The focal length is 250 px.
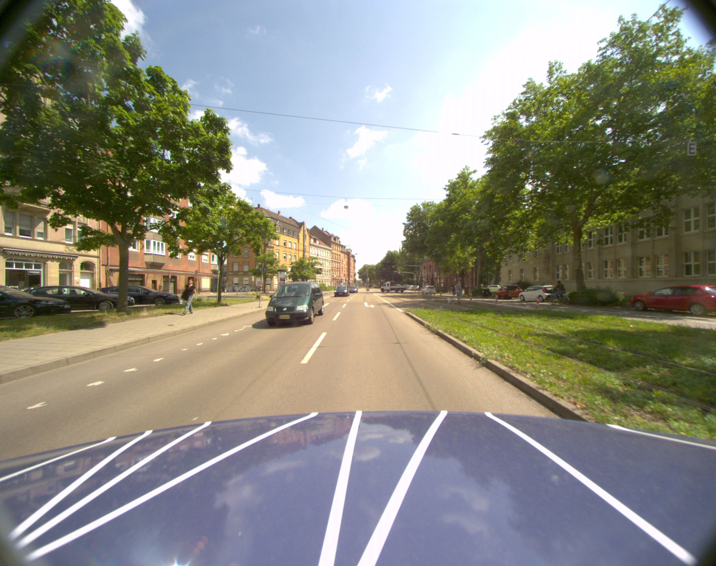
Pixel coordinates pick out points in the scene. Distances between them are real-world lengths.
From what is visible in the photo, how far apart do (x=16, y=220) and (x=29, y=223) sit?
0.80 meters

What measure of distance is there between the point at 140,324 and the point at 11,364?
5.02 metres

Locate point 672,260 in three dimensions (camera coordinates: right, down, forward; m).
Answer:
(26.06, -2.12, 20.95)

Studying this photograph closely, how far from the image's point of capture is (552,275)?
34.2 meters

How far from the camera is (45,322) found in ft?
31.3

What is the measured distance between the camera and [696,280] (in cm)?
1937

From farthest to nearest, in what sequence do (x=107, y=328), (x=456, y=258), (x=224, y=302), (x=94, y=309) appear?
(x=456, y=258)
(x=224, y=302)
(x=94, y=309)
(x=107, y=328)

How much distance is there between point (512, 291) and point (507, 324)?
65.4 feet

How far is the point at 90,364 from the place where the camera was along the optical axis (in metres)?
5.72

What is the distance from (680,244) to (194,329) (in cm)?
3474

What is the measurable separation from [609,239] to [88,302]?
1694 inches

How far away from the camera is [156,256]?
101 feet

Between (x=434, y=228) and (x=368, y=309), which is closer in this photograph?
(x=368, y=309)

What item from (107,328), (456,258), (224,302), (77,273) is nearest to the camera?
(107,328)

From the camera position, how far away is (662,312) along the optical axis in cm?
1395

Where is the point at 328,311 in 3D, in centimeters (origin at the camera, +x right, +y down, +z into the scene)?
(-193, 159, 1565)

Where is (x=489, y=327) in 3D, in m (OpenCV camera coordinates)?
(4.49, 1.44, 8.69)

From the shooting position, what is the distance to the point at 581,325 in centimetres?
902

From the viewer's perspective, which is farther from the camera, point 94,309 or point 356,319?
point 94,309

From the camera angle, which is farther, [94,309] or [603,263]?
[603,263]

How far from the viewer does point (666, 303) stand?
12854 mm

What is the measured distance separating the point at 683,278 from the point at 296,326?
99.4ft

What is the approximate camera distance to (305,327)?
397 inches
